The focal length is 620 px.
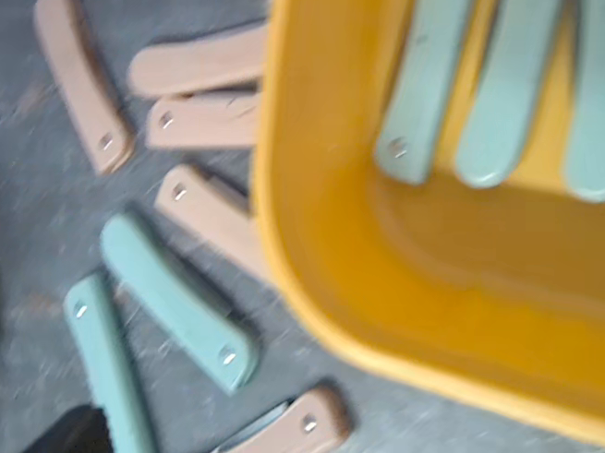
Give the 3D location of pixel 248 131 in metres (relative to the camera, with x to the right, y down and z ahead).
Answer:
(-0.021, -0.039, 0.266)

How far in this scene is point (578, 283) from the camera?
20.7 centimetres

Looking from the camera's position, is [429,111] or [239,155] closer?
[429,111]

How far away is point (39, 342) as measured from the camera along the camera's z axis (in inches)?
13.78

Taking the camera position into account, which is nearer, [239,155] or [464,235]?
[464,235]

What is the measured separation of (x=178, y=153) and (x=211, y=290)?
60 millimetres

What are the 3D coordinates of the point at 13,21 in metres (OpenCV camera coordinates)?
(-0.159, -0.108, 0.353)

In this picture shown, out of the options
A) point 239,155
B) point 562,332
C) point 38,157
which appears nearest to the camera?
point 562,332

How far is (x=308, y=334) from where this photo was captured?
0.876 feet

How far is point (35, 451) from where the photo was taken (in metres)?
0.092

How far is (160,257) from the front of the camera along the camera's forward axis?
11.73 inches

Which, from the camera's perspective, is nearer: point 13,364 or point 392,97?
point 392,97

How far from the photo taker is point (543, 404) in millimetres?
157

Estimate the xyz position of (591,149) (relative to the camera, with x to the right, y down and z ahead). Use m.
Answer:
(0.094, -0.023, 0.190)

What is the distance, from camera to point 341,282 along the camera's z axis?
8.03 inches

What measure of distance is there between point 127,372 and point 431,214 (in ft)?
0.534

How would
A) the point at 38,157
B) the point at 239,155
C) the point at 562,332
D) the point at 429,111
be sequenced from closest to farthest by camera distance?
the point at 562,332 → the point at 429,111 → the point at 239,155 → the point at 38,157

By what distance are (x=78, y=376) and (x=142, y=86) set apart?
0.137m

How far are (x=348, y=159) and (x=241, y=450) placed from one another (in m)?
0.122

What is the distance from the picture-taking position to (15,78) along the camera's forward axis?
1.159 feet

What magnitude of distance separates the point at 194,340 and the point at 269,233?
106 mm

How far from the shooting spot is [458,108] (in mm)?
222

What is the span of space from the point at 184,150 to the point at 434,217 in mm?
125
